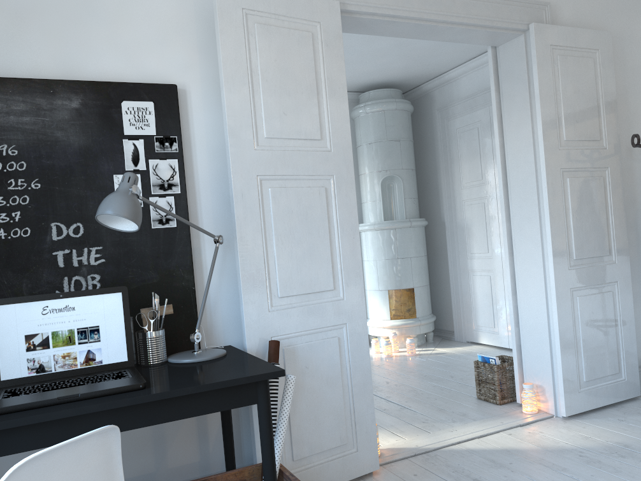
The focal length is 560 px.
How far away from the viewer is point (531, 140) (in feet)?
11.2

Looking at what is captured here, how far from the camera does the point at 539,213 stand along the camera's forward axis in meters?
3.41

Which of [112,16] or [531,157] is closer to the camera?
[112,16]

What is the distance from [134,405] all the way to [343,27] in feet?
7.38

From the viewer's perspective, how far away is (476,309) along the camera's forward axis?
18.8ft

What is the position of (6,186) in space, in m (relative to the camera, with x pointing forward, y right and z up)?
(2.17, -1.21, 0.21)

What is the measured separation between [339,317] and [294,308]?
0.26m

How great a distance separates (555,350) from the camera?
3386mm

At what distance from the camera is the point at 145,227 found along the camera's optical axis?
2384 millimetres

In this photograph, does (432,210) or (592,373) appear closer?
(592,373)

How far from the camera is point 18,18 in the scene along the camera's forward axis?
2.27 metres

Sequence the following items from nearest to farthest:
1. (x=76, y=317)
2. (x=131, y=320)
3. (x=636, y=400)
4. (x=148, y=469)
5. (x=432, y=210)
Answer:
(x=76, y=317)
(x=131, y=320)
(x=148, y=469)
(x=636, y=400)
(x=432, y=210)

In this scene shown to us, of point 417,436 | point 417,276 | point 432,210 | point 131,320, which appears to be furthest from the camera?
point 432,210

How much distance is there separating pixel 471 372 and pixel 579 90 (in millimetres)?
2359

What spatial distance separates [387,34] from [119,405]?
248 cm

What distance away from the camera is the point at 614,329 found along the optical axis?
139 inches

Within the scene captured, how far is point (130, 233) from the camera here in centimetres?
236

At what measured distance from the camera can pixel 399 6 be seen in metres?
3.00

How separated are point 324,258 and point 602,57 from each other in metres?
2.32

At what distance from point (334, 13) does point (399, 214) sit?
340 cm

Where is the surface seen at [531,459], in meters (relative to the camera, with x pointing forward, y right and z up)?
(2.81, 1.06, -1.09)

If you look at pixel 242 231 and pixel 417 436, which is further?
pixel 417 436

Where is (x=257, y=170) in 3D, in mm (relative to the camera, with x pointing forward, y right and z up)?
(2499, -277, 309)
